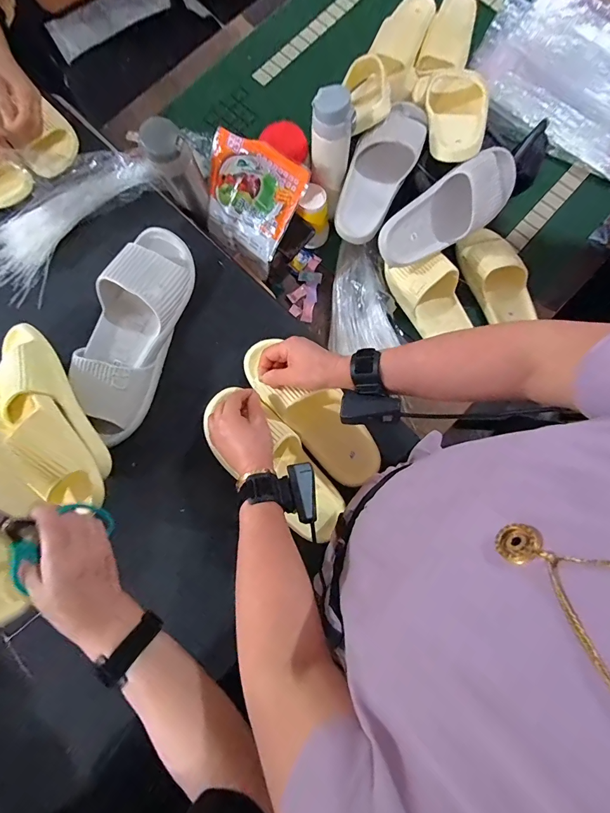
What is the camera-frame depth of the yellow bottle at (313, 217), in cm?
70.8
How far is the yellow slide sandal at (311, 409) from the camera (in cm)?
54.8
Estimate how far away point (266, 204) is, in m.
0.635
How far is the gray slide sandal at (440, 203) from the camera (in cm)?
64.5
